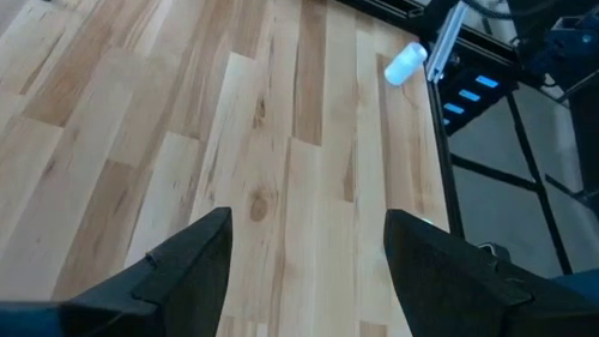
* **the point at (501, 149) depth:** 215.2 cm
* **the point at (145, 226) depth:** 34.1 cm
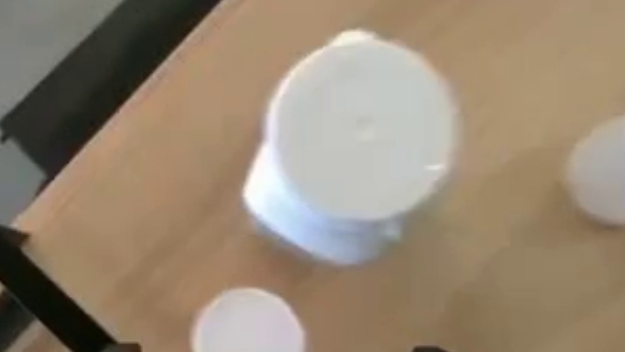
* **the point at (485, 216) depth:** 23.0 cm
* **the point at (504, 164) depth:** 23.3 cm
